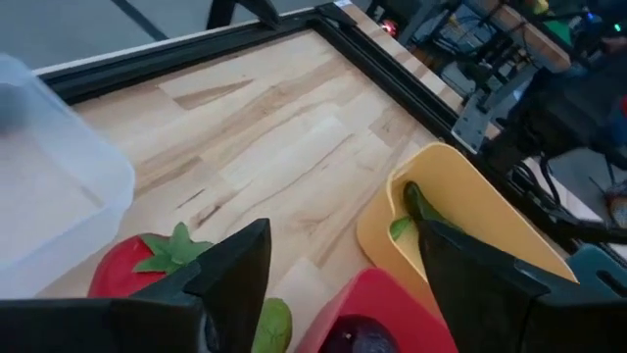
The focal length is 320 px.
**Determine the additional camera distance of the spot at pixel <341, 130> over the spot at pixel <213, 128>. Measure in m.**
Looks like 0.09m.

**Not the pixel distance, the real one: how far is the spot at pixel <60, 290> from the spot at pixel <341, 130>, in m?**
It comes to 0.31m.

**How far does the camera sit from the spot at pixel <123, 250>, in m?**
Roughly 0.17m.

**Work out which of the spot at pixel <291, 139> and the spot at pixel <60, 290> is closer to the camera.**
The spot at pixel <60, 290>, it seems.

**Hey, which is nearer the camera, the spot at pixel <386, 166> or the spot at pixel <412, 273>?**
the spot at pixel <412, 273>

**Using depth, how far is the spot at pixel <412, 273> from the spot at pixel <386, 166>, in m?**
Straight line: 0.17m.

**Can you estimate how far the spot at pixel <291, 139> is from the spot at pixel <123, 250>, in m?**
About 0.22m.

